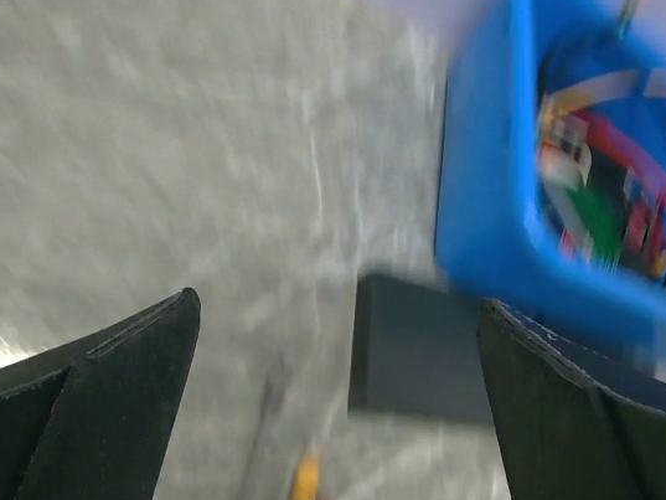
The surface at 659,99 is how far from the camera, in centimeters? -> 51.3 cm, roughly.
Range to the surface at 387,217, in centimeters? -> Its depth is about 39.1 cm.
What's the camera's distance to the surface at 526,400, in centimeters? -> Approximately 10.4 cm.
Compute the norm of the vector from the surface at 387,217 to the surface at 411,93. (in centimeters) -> Just about 13.9 cm.
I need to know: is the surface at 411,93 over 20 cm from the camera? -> Yes.
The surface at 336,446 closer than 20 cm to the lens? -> No.
